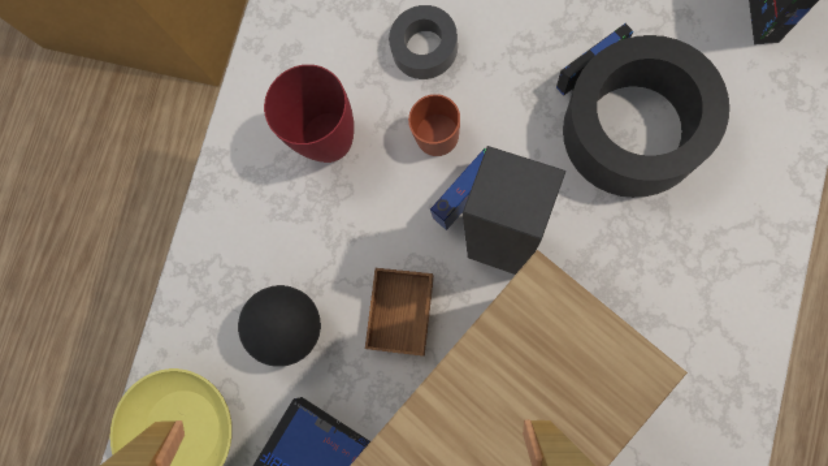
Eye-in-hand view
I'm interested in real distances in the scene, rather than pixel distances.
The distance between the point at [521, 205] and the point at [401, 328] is 190 millimetres.
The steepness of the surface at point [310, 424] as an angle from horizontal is 0 degrees.
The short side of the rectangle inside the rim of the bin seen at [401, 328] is 42 millimetres.
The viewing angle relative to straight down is 13 degrees.
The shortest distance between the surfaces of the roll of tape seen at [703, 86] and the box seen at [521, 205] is 56 millimetres.
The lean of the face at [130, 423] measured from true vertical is 45 degrees.
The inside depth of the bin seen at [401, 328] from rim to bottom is 14 millimetres.
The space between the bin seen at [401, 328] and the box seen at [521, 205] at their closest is 31 millimetres.
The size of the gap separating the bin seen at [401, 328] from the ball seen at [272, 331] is 36 millimetres.
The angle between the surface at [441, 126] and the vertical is 90 degrees.
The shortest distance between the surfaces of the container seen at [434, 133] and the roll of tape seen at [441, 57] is 32 millimetres.
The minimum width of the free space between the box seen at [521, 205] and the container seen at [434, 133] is 57 millimetres.
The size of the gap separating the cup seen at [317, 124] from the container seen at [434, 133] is 44 millimetres.
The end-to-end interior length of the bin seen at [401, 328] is 61 millimetres.
